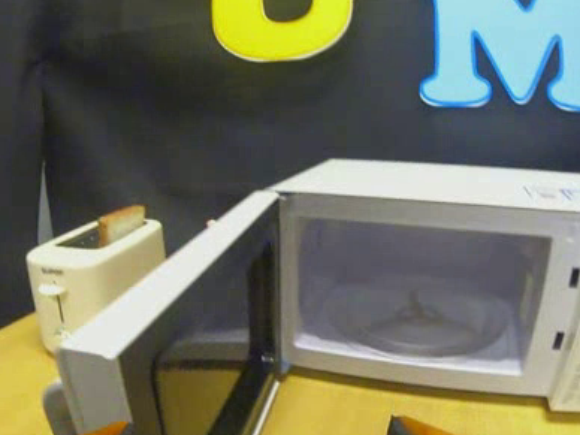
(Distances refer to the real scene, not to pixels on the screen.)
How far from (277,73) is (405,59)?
22.7cm

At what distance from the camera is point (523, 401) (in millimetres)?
449

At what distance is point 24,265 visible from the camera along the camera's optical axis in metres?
1.00

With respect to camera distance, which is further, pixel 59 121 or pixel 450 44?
pixel 59 121

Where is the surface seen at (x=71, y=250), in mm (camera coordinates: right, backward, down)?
(-270, -562, 45)

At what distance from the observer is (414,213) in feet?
1.47

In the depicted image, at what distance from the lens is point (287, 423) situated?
0.44 metres

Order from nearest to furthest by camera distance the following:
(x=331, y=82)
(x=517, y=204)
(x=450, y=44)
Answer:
(x=517, y=204) < (x=450, y=44) < (x=331, y=82)

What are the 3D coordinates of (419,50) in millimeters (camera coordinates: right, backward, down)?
(211, -733, -311)

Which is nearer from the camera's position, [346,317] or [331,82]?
[346,317]

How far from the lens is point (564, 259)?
0.40m

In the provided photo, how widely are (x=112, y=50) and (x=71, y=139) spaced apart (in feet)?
0.81

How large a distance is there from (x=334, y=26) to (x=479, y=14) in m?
0.25

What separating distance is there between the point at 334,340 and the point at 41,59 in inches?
37.81

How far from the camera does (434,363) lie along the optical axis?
0.48 m

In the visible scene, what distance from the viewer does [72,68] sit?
0.96 metres

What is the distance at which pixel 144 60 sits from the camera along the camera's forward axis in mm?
912

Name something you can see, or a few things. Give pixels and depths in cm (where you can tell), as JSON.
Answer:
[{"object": "toaster", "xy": [90, 277], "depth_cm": 54.0}, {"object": "white microwave", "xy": [476, 278]}]
